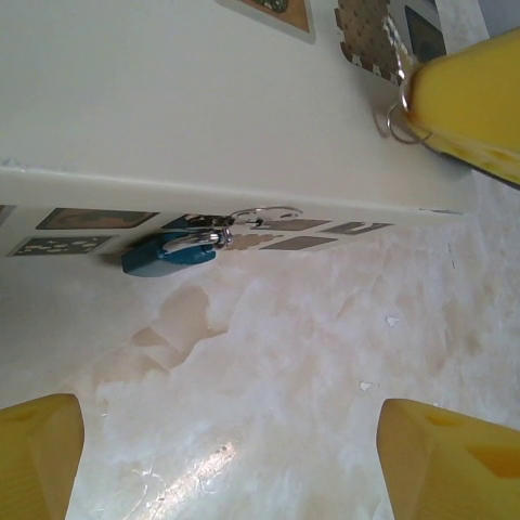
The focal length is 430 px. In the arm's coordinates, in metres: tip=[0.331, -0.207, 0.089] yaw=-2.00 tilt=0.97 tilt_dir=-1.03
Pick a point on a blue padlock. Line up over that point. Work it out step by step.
Blue padlock: pixel (165, 254)
Where the gripper would land: (96, 409)
Error right in the picture ≈ 0.003 m
Error up in the picture ≈ 0.047 m
Picture right, in the arm's axes = (cos(yaw), sin(yaw)) = (cos(-2.00), sin(-2.00)) = (-0.416, -0.909)
Picture up, in the arm's axes = (-sin(yaw), cos(yaw)) = (0.909, -0.416)
Move = error right * picture right + error up * picture up = 0.003 * (-0.416, -0.909) + 0.047 * (0.909, -0.416) = (0.041, -0.022) m
Goal = tip + move = (0.331, -0.207) + (0.041, -0.022) = (0.372, -0.229) m
Length of the move = sqrt(0.041^2 + (-0.022)^2) = 0.047 m
Lined up already (within 0.02 m)? 0.047 >= 0.02, so no
